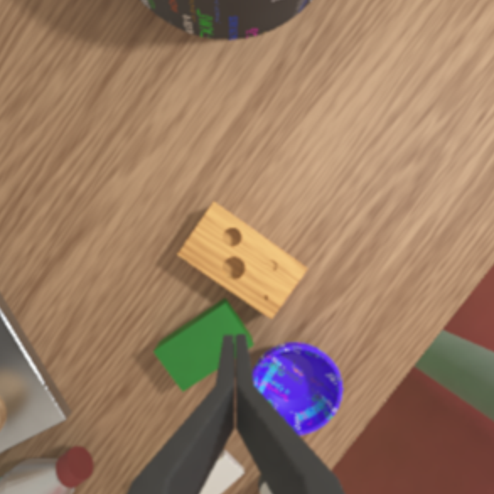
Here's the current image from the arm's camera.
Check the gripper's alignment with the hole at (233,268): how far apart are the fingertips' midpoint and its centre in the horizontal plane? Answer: ~25 mm
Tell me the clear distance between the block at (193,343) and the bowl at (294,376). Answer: ~13 mm
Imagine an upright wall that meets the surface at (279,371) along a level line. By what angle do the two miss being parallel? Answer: ~89°
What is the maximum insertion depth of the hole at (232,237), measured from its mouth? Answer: ~11 mm
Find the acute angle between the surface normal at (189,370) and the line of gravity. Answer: ~0°
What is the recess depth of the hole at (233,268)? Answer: ~15 mm
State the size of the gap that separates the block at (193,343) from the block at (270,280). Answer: ~11 mm
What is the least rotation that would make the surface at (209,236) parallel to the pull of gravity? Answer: ~90°
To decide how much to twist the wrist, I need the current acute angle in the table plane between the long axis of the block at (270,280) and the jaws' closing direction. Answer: ~35°
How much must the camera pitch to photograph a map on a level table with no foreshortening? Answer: ~4°
